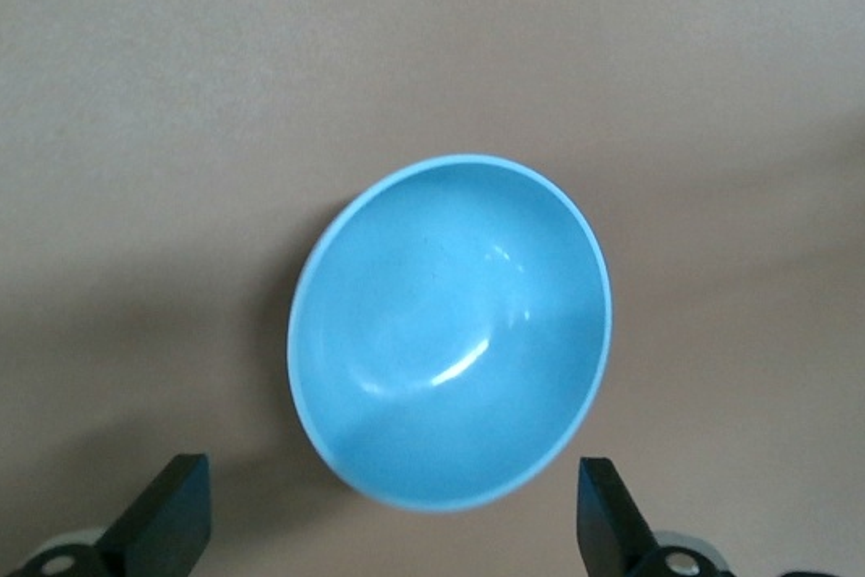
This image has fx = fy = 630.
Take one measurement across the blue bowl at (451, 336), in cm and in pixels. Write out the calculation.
True size ≈ 13.2 cm
Opposite edges: (450, 156), (450, 509)
Size in pixels = 509 − 156 = 353 px
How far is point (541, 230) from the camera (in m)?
0.264
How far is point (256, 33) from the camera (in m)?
0.250
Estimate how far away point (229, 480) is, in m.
0.256
